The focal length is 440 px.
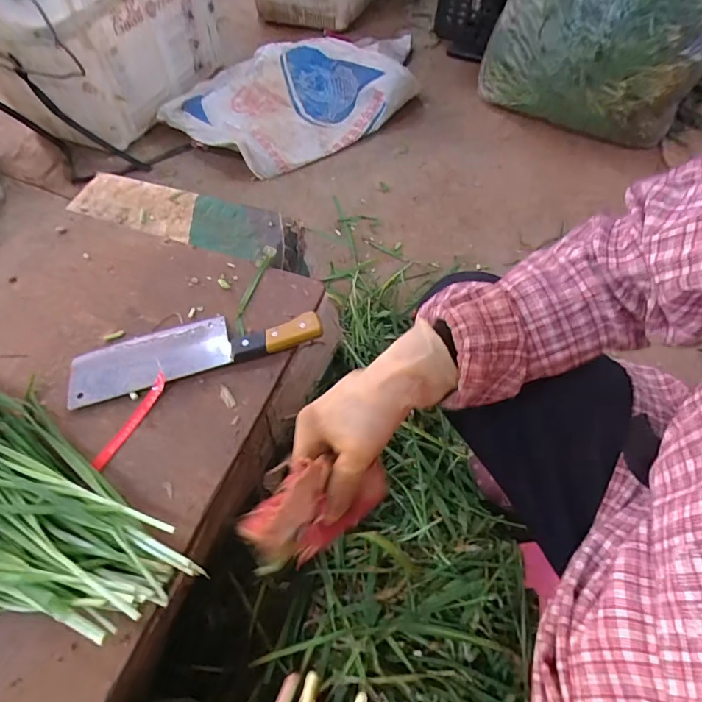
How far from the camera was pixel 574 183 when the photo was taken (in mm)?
1124

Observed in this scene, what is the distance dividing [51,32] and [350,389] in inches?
45.21

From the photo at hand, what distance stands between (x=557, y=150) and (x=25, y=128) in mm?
1507

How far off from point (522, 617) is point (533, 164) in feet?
3.551

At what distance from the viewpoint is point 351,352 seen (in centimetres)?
86.7

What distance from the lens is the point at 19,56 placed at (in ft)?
3.494

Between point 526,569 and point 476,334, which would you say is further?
point 526,569

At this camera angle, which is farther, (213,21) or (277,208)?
(213,21)

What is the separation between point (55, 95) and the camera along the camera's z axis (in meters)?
1.154

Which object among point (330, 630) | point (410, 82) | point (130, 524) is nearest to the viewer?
point (130, 524)

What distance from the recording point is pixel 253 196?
1214 millimetres

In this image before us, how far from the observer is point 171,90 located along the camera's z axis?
4.366ft

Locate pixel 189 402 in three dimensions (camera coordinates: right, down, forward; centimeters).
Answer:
(-16.6, 5.3, 45.4)

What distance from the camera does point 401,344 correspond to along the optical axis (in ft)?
1.149

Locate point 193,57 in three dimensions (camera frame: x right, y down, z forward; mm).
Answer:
(-491, -914, 1375)

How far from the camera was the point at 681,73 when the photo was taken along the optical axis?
1.019 m

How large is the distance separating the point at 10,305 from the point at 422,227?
84.1cm

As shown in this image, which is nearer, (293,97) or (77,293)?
(77,293)

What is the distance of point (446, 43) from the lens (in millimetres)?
1454

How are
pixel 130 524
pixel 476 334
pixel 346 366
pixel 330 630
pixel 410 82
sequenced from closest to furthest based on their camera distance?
pixel 476 334
pixel 130 524
pixel 330 630
pixel 346 366
pixel 410 82

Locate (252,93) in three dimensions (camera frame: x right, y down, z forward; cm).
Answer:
(-28.3, -73.5, 126.4)

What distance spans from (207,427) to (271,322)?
13.5 cm

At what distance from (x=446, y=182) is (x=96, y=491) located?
1052 mm
